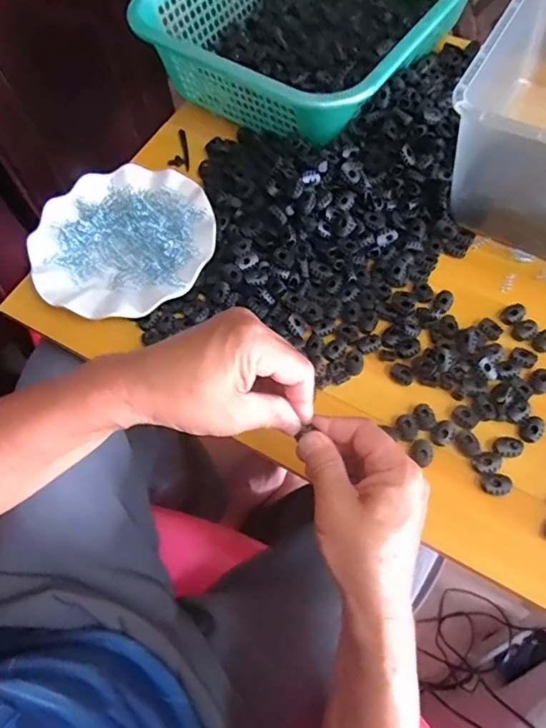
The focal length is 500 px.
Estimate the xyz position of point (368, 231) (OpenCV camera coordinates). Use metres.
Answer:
(0.093, -0.130, 0.493)

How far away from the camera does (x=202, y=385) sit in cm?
30.3

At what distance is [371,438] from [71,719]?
0.263m

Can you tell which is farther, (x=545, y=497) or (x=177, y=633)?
(x=177, y=633)

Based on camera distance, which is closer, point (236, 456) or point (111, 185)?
point (111, 185)

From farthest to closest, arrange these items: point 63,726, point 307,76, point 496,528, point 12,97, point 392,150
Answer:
point 12,97 > point 307,76 > point 392,150 > point 496,528 > point 63,726

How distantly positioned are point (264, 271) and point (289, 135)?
16.7 centimetres

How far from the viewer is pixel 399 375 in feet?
1.464

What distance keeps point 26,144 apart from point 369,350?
59.7 cm

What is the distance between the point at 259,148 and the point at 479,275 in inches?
10.79

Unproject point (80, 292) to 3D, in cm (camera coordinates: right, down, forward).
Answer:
(-18.8, -7.0, 49.1)

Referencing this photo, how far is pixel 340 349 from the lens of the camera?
1.510 feet

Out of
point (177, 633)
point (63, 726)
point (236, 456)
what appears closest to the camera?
point (63, 726)

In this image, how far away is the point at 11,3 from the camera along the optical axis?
0.631 meters

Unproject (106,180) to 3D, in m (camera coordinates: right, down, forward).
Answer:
(-0.180, -0.198, 0.545)

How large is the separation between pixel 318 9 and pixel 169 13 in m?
0.186

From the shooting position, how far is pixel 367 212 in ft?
1.623

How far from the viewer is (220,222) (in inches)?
20.27

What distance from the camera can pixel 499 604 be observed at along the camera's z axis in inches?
29.38

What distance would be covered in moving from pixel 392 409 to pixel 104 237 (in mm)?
337

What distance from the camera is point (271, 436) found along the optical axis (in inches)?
16.93

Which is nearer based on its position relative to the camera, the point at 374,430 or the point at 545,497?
the point at 374,430

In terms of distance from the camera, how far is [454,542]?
1.284 ft
